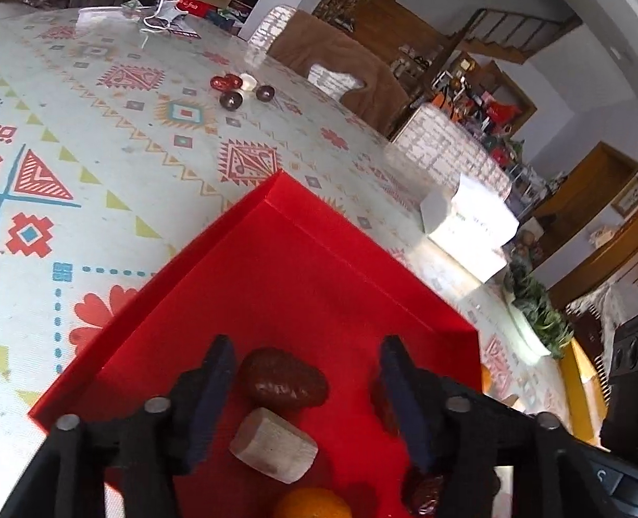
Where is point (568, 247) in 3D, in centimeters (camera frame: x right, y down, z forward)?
(256.5, -11.9, 255.5)

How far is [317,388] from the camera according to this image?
6.12 inches

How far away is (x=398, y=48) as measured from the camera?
10.315 ft

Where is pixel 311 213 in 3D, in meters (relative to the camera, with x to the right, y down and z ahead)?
(-0.006, -0.037, 0.260)

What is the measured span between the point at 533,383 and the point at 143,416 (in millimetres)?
507

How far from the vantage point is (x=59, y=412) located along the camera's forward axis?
0.277ft

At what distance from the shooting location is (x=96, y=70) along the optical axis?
24.5 cm

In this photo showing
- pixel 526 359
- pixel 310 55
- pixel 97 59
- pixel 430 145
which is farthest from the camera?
pixel 430 145

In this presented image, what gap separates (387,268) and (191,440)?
0.22m

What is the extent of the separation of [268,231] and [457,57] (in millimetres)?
3186

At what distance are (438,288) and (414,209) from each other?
16.0cm

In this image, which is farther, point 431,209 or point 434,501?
point 431,209

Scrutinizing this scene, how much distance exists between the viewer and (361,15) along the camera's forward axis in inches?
122.67

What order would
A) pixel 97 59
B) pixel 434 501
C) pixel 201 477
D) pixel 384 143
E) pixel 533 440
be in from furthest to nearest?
pixel 384 143 > pixel 97 59 > pixel 434 501 > pixel 201 477 > pixel 533 440

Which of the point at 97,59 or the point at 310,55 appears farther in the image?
the point at 310,55

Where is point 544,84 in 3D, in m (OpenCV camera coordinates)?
(3.406, -2.592, 3.373)

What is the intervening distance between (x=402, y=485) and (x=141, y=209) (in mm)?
251

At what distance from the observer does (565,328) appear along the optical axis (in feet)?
1.51

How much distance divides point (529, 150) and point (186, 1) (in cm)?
487.4

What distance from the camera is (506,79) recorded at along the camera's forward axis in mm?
3584

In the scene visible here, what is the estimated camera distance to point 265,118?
0.38 m

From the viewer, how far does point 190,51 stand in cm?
40.3

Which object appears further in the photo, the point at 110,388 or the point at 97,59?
the point at 97,59
